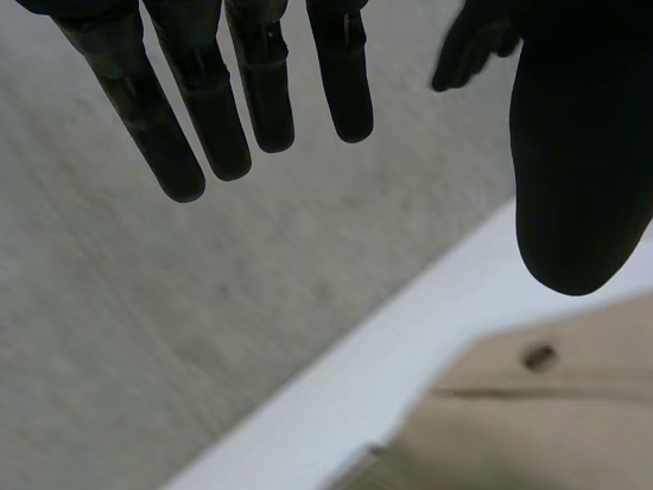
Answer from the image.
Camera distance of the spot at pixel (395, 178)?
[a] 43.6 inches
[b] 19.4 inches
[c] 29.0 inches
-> c
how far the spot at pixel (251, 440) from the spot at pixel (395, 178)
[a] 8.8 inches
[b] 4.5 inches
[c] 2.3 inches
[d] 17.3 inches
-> d
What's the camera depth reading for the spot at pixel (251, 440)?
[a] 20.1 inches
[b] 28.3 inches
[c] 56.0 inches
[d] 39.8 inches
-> a
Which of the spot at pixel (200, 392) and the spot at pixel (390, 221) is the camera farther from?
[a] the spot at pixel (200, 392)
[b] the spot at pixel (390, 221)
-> b
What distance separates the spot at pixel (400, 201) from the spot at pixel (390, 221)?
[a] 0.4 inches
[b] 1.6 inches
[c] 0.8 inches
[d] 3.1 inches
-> b
